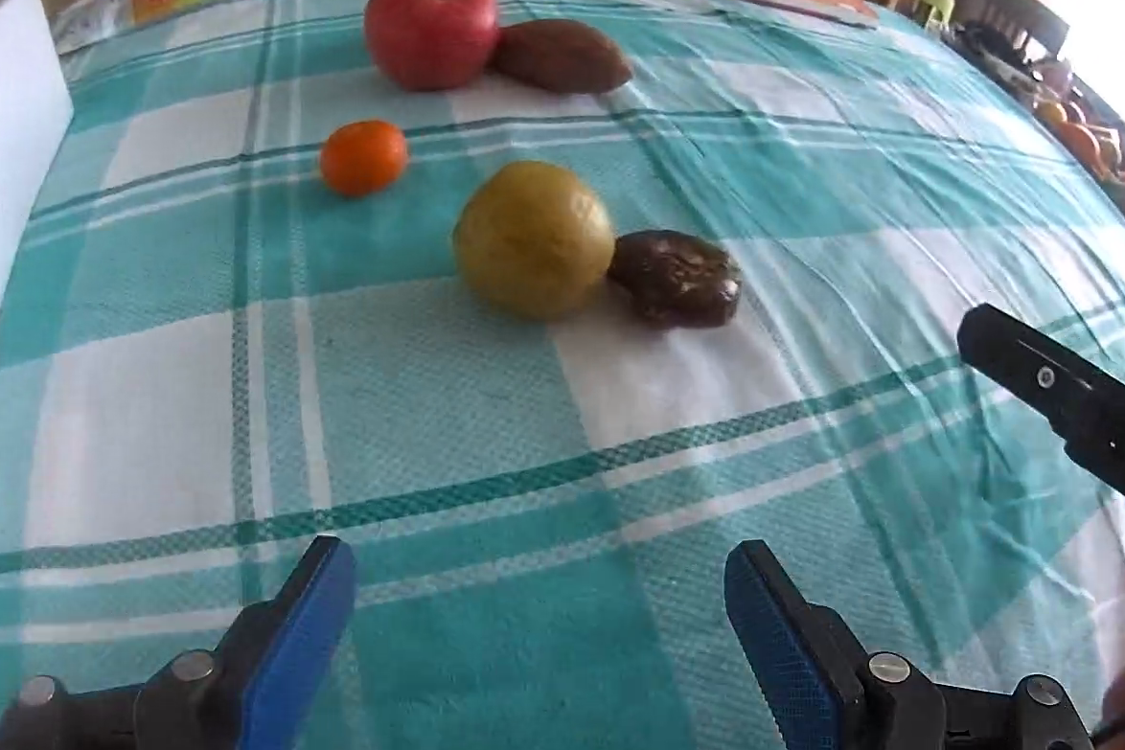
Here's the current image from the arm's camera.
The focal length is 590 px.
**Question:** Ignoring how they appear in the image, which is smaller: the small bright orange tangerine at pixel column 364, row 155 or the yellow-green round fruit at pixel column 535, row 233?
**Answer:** The small bright orange tangerine

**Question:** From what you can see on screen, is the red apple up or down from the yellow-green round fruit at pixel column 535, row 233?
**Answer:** Up

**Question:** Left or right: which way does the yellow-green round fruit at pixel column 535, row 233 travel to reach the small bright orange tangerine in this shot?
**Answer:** Left

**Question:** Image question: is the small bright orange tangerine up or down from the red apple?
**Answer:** Down

